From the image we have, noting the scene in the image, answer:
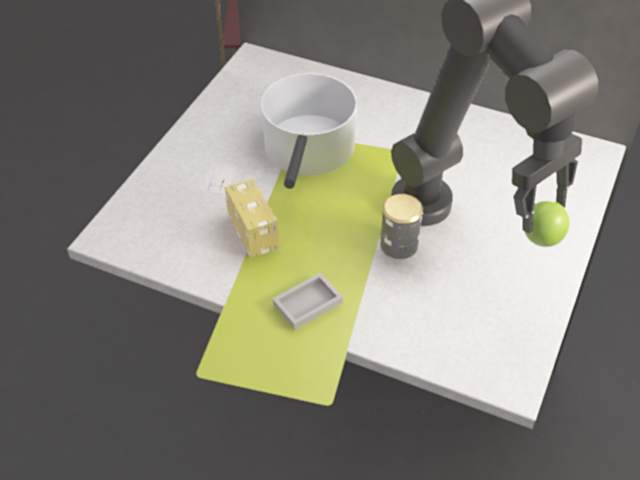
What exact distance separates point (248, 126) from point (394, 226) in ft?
1.638

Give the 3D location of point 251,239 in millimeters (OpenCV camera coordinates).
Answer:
(-129, -1, 1683)

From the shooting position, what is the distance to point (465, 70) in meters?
1.456

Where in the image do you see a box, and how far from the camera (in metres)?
(252, 218), 1.680 metres

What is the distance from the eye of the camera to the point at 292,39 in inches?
83.52

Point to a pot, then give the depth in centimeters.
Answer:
[309, 114], 199.8 centimeters

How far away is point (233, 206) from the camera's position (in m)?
1.716

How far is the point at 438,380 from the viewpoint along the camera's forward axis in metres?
1.531

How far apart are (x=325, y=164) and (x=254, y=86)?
13.29 inches

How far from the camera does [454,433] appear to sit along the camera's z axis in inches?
95.97

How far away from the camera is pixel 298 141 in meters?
1.767

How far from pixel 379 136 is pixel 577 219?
1.507 feet

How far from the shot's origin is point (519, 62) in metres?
1.344

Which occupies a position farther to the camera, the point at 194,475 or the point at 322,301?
the point at 194,475

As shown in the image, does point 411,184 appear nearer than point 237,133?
Yes

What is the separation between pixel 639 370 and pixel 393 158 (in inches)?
50.16

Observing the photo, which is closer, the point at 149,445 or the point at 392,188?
the point at 392,188

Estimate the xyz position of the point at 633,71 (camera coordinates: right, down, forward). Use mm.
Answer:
(632, -340, 1803)

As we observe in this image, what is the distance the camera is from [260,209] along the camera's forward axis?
1696 mm
